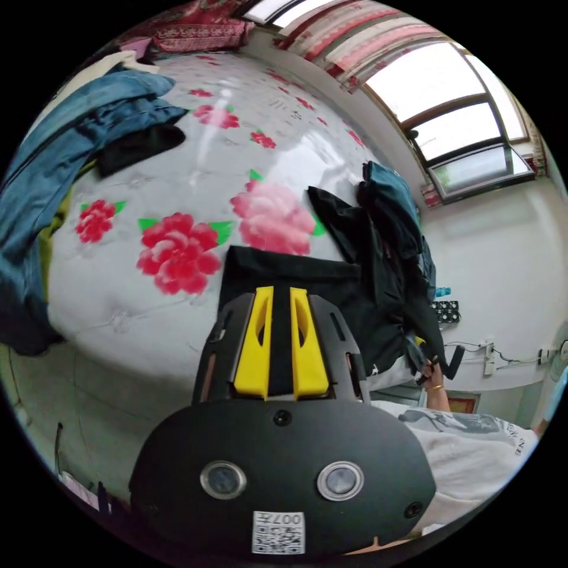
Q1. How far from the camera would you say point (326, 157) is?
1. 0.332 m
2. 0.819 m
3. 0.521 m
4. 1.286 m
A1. 3. 0.521 m

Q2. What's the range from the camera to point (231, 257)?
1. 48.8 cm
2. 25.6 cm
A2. 2. 25.6 cm

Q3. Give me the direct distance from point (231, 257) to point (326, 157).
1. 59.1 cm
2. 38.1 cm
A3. 1. 59.1 cm

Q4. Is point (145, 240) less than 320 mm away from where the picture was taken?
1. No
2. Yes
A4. 2. Yes

